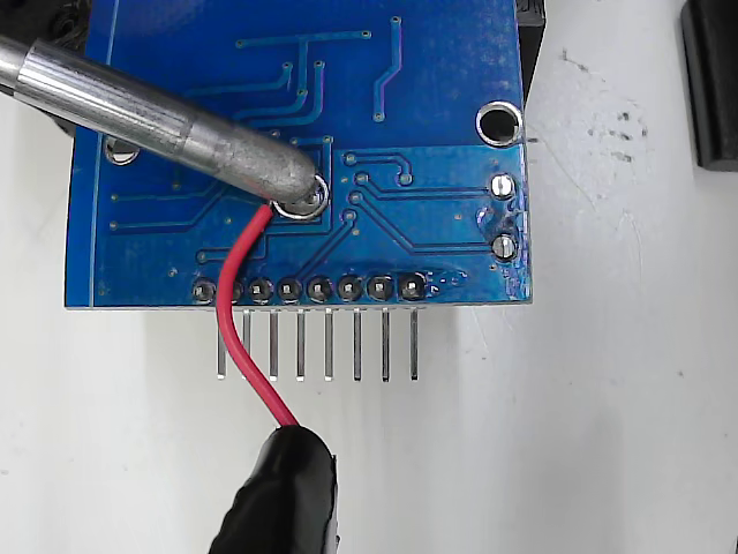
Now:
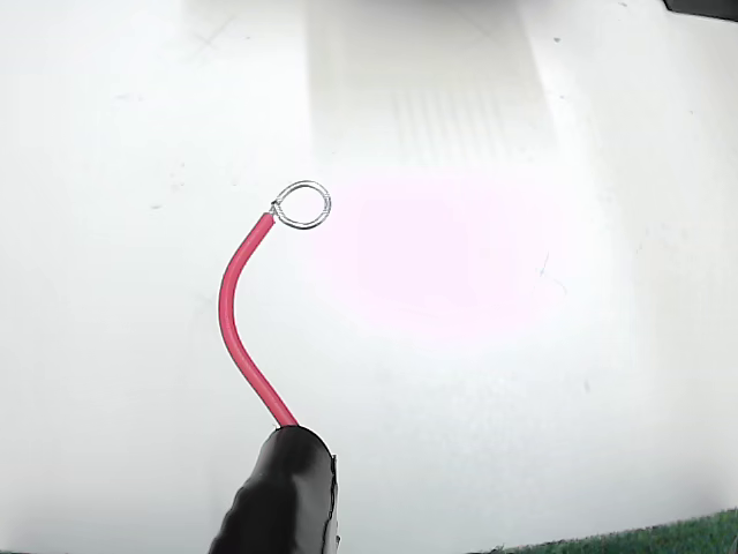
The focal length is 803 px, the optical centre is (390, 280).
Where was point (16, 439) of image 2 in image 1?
out of view
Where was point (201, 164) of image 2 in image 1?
[37, 431]
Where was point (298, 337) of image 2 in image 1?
out of view
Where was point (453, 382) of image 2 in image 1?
out of view
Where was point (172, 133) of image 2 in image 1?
[7, 381]
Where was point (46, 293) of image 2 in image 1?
out of view
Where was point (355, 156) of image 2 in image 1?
[197, 446]
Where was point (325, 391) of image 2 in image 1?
out of view
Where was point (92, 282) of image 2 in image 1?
out of view
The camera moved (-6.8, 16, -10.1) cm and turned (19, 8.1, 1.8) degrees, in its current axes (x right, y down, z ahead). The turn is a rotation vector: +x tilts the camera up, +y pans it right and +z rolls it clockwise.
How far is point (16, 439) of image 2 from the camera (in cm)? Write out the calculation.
Same point in image 1: out of view, so can't triangulate
Depth by eye ≈ 23.0 cm
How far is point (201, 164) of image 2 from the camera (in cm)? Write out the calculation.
Same point in image 1: (37, 431)
Lens distortion: too large to triangulate
Depth by eye ≈ 27.8 cm
